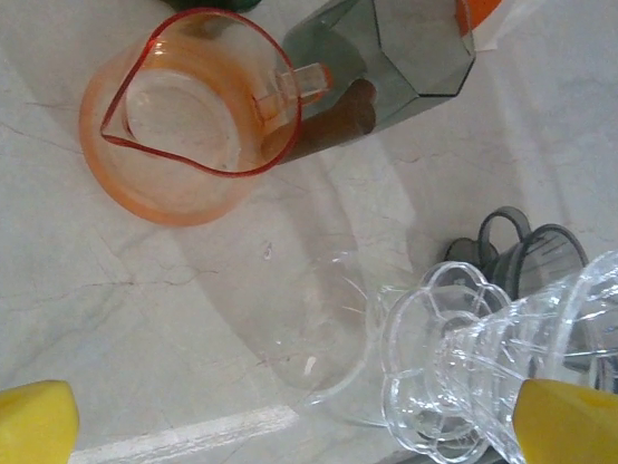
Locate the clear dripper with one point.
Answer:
[520,377]

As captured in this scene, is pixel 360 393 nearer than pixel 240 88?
No

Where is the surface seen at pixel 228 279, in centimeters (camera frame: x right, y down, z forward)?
(-5.1, 3.0, 27.3)

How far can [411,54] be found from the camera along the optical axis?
0.784ft

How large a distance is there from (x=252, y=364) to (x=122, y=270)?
101 millimetres

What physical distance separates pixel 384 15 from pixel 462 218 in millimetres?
219

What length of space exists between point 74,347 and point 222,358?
8.5cm

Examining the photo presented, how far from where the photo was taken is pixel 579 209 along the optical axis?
513 millimetres

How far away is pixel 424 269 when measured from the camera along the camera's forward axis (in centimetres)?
36.9

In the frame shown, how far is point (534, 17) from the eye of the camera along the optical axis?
0.49m

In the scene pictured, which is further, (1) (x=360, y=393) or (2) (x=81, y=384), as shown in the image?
(1) (x=360, y=393)

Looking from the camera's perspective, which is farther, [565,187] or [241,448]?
[565,187]

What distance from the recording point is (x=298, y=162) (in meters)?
0.31

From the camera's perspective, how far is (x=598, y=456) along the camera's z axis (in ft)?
0.23

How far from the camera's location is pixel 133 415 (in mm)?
237

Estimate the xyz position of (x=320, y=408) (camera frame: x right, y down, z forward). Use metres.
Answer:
(0.008, 0.124, 0.305)

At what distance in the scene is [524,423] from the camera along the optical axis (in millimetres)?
91

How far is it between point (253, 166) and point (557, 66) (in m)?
0.41
